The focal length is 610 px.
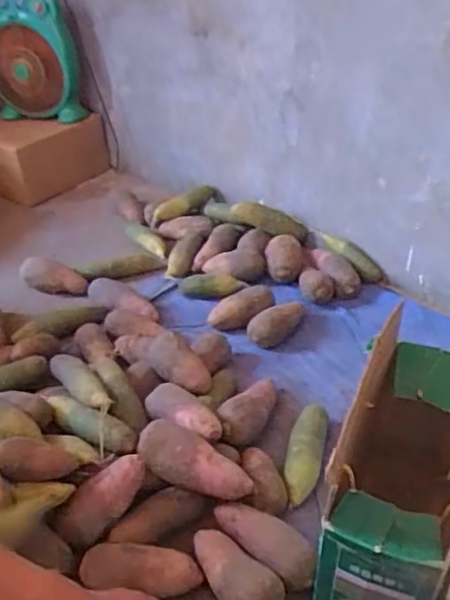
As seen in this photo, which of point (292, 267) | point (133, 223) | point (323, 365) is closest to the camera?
point (323, 365)

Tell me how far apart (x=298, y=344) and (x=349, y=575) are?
647 millimetres

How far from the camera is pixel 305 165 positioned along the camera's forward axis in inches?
57.30

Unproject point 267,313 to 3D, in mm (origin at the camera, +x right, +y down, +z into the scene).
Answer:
(89, 27, 1269)

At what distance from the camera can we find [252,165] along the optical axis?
156.0 cm

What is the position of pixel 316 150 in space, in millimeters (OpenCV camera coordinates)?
(215, -349, 1423)

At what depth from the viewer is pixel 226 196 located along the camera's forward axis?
163.7cm

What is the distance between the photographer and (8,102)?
5.359 feet

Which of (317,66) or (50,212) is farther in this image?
(50,212)

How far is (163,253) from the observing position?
1.51m

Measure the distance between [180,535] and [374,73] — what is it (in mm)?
962

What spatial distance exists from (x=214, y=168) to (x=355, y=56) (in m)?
0.50

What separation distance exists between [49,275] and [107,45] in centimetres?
57.0

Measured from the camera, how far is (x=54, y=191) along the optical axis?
5.937 feet

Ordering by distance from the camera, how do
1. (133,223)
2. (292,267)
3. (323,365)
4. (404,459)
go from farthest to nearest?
(133,223)
(292,267)
(323,365)
(404,459)

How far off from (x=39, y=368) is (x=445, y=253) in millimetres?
868

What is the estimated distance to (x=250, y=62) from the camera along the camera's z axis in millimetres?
1396

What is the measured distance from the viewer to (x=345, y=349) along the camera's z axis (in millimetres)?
1242

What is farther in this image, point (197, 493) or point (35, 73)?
point (35, 73)

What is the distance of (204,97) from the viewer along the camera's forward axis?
4.877ft

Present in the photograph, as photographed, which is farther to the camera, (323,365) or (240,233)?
(240,233)

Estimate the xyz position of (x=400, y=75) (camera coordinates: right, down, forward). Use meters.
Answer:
(0.352, -0.449, 1.216)

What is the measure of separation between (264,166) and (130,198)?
36.9 cm
